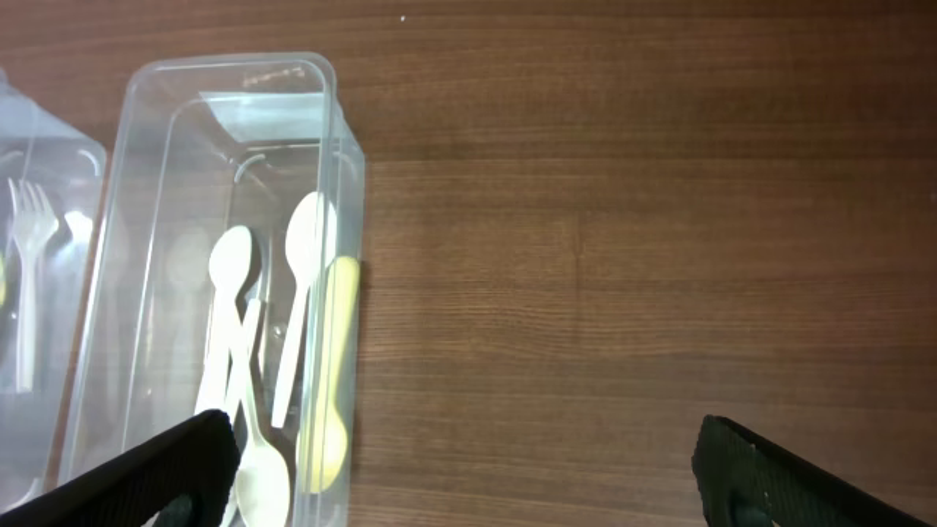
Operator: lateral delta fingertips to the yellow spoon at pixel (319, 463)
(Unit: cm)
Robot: 9.2 centimetres left
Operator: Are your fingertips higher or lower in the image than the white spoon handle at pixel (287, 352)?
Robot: Lower
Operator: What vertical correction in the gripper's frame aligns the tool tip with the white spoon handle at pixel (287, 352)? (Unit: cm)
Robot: 13.0 centimetres down
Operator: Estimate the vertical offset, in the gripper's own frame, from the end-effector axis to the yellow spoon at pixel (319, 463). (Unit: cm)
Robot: 16.8 centimetres down
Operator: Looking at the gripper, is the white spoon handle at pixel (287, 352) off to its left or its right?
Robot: Left
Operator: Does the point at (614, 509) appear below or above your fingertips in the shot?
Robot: Below
